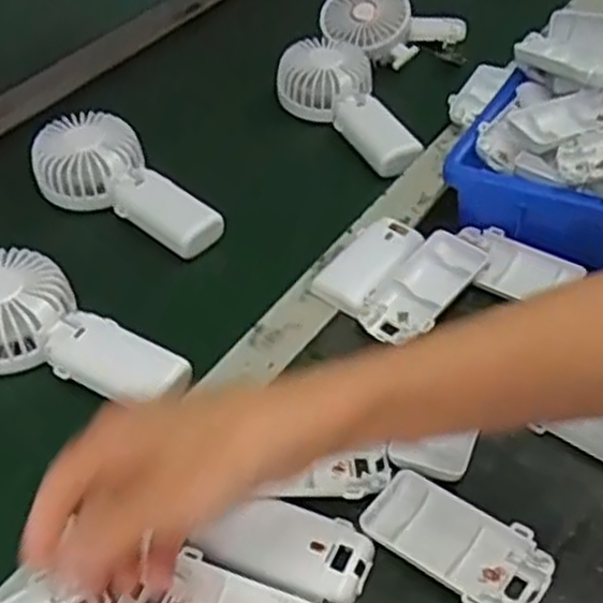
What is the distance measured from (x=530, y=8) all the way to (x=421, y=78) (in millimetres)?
435

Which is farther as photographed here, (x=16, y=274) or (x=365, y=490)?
(x=16, y=274)

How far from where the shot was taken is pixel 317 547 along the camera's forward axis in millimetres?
410

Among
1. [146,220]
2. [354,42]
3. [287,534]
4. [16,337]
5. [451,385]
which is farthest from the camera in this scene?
[354,42]

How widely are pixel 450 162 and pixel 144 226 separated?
0.245m

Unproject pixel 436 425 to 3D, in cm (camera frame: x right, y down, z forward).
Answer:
(5.7, 5.3, 34.2)

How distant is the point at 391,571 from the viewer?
1.363 feet

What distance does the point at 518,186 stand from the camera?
0.557m

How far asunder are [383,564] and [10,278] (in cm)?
31.7

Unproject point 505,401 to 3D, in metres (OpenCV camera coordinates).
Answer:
(0.088, 0.043, 0.344)

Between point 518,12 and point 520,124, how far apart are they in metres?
0.641

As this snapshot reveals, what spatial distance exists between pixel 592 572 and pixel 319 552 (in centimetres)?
14.1

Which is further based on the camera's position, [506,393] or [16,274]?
[16,274]

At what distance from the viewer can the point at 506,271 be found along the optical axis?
56.2 centimetres

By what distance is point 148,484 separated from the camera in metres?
0.324

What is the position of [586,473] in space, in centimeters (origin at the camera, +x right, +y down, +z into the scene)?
(16.2, 9.8, 45.3)

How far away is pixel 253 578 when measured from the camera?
40.7 centimetres

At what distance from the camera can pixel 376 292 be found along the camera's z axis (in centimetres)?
55.4

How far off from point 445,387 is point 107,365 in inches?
10.50

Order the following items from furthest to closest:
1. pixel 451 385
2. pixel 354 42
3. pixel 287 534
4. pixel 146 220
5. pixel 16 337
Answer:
pixel 354 42 > pixel 146 220 > pixel 16 337 > pixel 287 534 > pixel 451 385

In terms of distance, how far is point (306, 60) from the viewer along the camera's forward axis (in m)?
0.760

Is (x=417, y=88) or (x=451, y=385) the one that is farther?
(x=417, y=88)

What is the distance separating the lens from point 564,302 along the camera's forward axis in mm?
327
